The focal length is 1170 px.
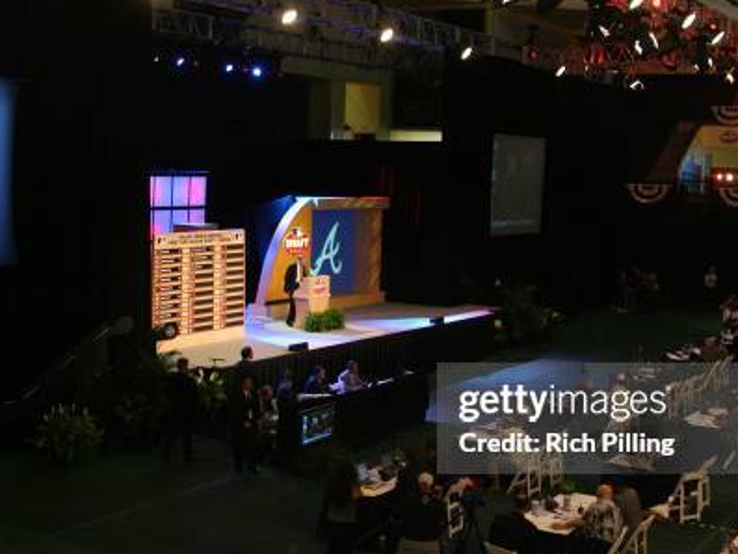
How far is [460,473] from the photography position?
12.2 metres

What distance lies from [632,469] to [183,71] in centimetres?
1214

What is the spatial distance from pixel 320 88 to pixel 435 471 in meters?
17.8

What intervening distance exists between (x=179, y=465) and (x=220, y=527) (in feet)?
6.55

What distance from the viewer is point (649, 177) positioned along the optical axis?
28.6 m

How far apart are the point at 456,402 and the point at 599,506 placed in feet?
22.2

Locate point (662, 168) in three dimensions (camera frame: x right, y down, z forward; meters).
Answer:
(7.15, -2.65, 28.81)

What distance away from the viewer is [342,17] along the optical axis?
918 inches

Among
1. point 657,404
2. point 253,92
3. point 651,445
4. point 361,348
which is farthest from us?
point 253,92

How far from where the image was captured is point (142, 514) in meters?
10.9

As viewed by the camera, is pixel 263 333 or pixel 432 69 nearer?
pixel 263 333

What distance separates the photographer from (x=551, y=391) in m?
15.0

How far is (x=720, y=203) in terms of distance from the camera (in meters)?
29.3

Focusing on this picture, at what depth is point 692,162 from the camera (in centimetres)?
3673

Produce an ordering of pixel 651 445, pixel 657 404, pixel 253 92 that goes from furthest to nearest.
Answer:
pixel 253 92
pixel 657 404
pixel 651 445

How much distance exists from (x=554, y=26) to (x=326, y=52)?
1055 cm

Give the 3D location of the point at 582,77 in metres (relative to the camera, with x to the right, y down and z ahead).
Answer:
(4.83, -4.52, 26.68)

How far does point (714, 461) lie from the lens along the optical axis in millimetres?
13054

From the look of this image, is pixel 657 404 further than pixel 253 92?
No

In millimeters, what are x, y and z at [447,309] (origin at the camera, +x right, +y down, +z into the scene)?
(1560, 652, 23487)

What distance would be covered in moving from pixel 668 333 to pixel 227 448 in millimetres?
13659

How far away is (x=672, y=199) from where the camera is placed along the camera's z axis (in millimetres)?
29654

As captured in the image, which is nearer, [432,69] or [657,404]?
[657,404]
